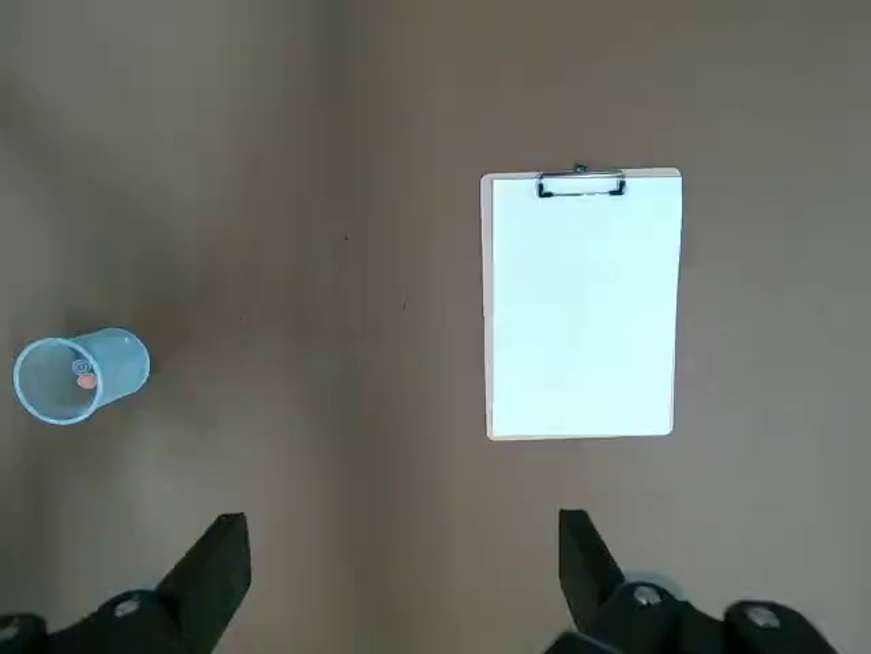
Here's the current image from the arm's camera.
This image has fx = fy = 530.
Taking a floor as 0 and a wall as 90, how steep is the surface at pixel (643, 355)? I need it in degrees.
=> 0
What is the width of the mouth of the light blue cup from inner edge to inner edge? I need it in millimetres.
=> 82
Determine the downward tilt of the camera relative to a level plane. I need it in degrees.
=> 82
